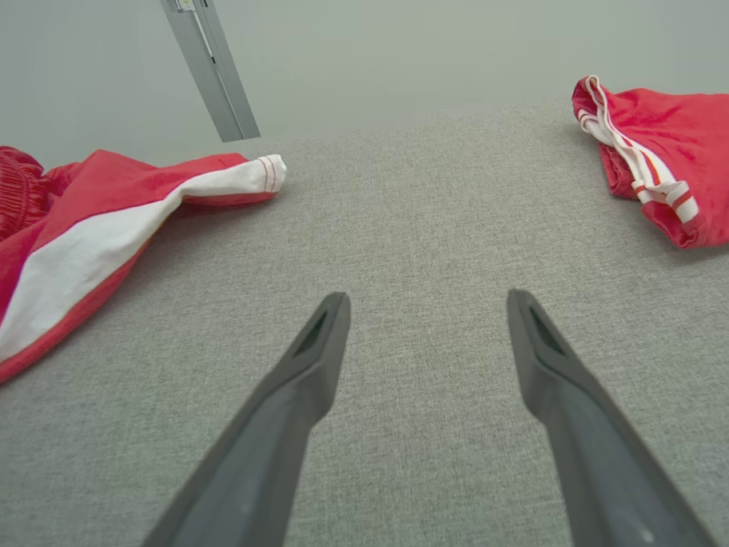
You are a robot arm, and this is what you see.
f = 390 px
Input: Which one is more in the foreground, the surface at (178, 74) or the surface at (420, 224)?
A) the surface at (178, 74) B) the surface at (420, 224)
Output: B
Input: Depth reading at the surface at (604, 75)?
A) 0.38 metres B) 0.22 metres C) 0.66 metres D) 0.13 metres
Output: C
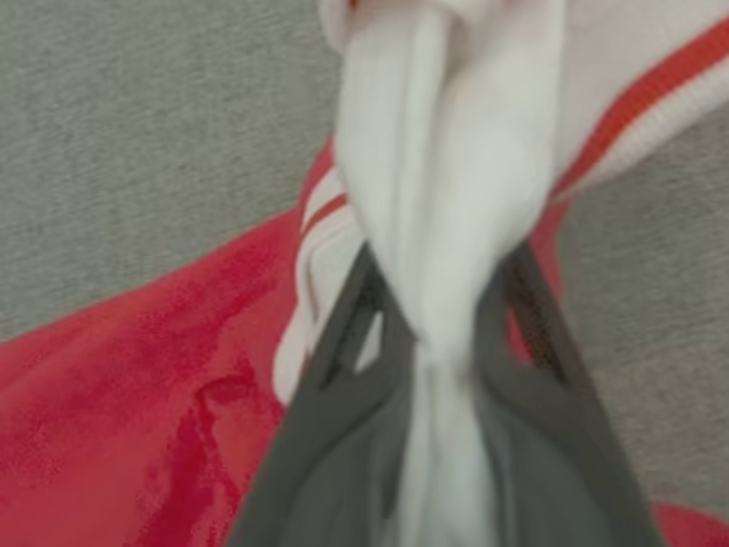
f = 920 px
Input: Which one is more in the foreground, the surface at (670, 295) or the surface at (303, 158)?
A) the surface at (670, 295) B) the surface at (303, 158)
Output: A
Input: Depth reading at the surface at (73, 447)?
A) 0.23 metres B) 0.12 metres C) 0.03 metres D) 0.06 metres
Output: A
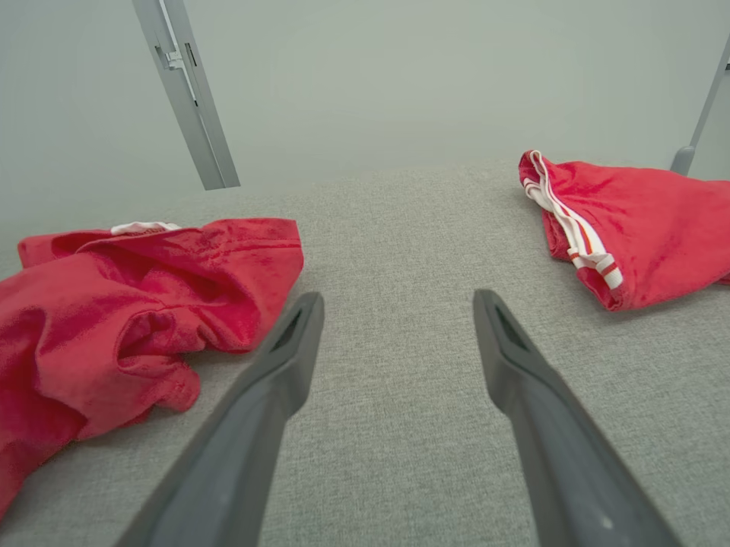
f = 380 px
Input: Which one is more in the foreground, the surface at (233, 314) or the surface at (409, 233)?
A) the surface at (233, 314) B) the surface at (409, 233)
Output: A
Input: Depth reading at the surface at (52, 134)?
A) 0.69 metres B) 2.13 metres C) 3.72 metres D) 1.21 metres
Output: A
